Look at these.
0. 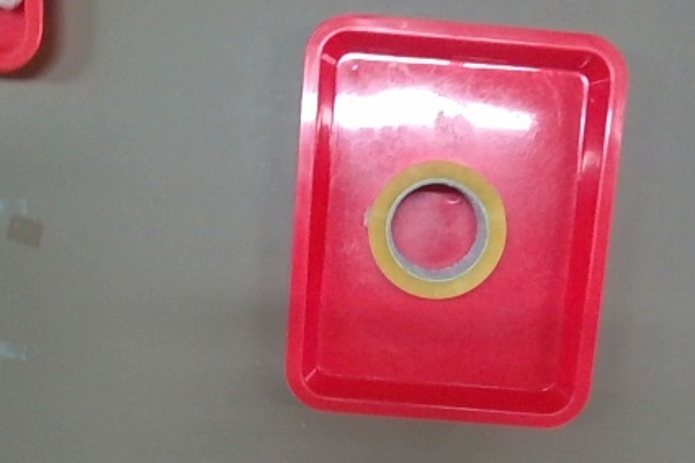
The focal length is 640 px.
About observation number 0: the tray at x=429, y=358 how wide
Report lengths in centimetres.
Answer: 26.5 centimetres
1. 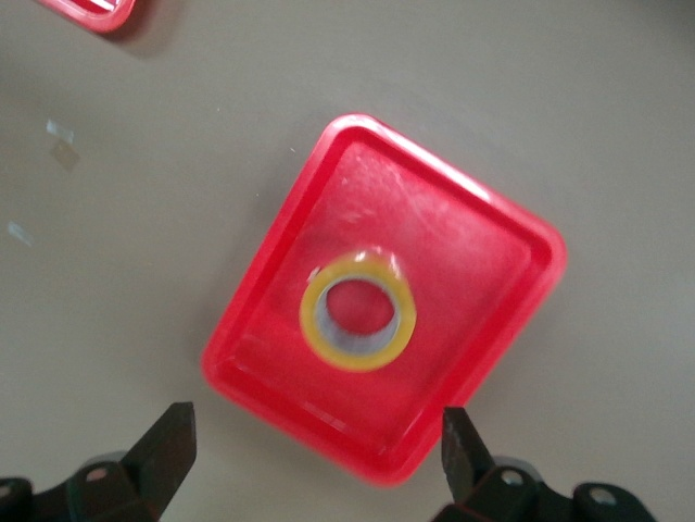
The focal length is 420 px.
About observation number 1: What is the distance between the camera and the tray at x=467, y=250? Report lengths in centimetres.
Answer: 43.0 centimetres
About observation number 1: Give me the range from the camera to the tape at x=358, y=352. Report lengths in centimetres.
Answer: 42.1 centimetres
